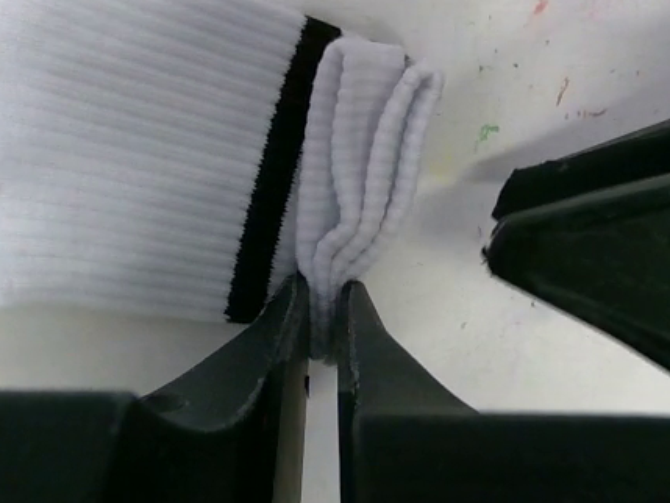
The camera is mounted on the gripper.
Depth-wise, the spot at pixel (656,141) exceeds the spot at pixel (642,296) by 0.02 metres.
The white sock seen at (58,138) is at a depth of 0.12 metres.
As the crow flies, the white sock seen at (58,138) to the spot at pixel (60,24) is 0.02 metres.
The depth of the spot at pixel (180,50) is 0.13 metres.
Taking depth into account, the spot at pixel (642,296) and the spot at pixel (656,141) are 0.04 metres apart.
The spot at pixel (180,50) lies at a distance from the spot at pixel (83,44) of about 0.02 metres.
The spot at pixel (139,49) is at a depth of 0.12 metres.
The spot at pixel (83,44) sits 0.12 metres from the camera.
